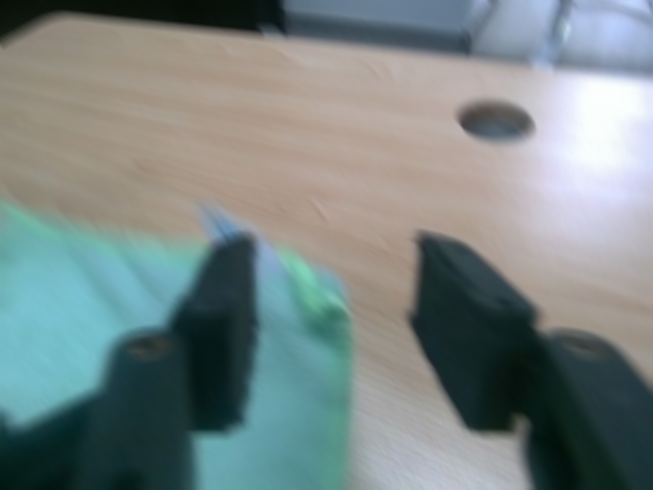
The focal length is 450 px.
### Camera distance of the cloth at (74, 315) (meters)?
Approximately 0.231 meters.

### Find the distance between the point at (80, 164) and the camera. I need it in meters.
0.321 meters.

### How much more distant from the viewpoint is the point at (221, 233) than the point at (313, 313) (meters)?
0.041 meters, approximately.

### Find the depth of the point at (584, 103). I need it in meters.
About 0.325 meters from the camera.

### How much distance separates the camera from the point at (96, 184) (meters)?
Roughly 0.303 meters.

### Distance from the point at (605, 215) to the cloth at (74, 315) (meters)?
roughly 0.296 meters

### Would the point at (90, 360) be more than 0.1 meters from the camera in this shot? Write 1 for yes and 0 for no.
1

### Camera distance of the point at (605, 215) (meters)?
Maybe 0.254 meters.

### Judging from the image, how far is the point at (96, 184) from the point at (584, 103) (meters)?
That's roughly 0.351 meters.

